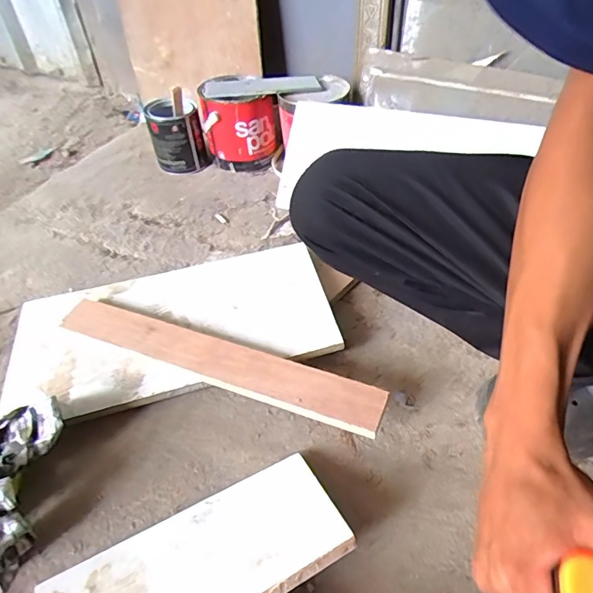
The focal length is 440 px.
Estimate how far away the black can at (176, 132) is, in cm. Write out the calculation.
Edges: (165, 97), (187, 173)
Real size ~ 16.9 cm
Size in pixels = sqrt((187 - 165)**2 + (173 - 97)**2) = 79 px
Distance from the camera = focal length * real size / size in pixels = 440 * 16.9 / 79 = 94.1 cm
